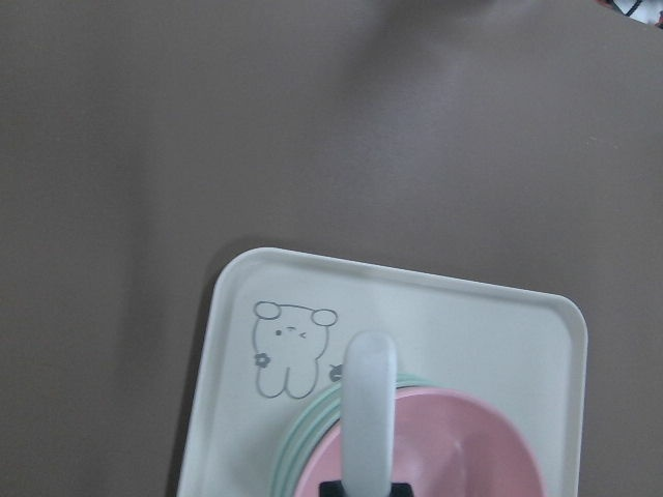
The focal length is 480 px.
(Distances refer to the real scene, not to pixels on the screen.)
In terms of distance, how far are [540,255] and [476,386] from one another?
0.12 meters

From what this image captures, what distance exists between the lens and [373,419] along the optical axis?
143 mm

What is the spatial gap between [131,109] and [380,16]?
8.10 inches

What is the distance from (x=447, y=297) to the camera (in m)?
0.37

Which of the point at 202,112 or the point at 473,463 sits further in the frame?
the point at 202,112

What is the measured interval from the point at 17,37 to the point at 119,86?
0.214ft

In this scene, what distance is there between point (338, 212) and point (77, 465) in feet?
0.76

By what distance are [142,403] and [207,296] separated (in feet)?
0.25

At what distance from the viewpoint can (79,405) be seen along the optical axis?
28.9 centimetres

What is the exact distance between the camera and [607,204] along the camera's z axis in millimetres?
438

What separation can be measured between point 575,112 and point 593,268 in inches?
5.62

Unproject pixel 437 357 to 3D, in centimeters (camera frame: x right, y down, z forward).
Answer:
(8.0, 8.0, 36.4)

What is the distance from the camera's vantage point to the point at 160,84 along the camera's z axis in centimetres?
32.3

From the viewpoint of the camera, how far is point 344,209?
35.5cm

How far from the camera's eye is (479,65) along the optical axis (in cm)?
40.8

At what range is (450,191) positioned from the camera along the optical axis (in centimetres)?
38.6

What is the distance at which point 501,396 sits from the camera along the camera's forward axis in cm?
37.8

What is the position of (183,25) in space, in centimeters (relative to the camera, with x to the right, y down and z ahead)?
(-10.2, -15.6, 33.2)

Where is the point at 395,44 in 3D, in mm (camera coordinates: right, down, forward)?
(50, -166, 384)

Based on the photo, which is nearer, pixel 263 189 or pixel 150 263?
pixel 150 263

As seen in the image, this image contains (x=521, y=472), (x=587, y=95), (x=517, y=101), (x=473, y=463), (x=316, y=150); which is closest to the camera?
(x=521, y=472)

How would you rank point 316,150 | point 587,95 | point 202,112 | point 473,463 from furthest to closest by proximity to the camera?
1. point 587,95
2. point 316,150
3. point 202,112
4. point 473,463

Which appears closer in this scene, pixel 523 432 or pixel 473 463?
pixel 473 463
